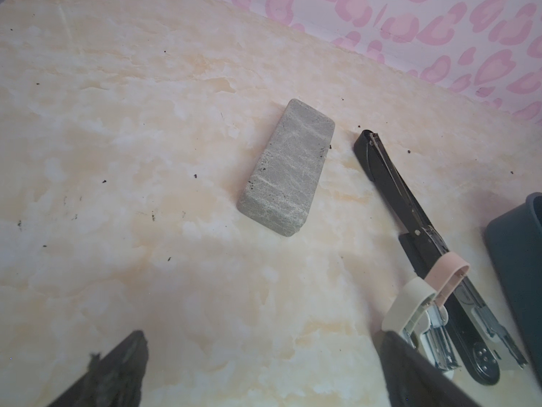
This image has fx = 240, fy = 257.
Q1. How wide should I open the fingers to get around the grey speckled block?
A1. Just about 6.4 cm.

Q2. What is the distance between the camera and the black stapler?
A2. I'd say 28.5 cm.

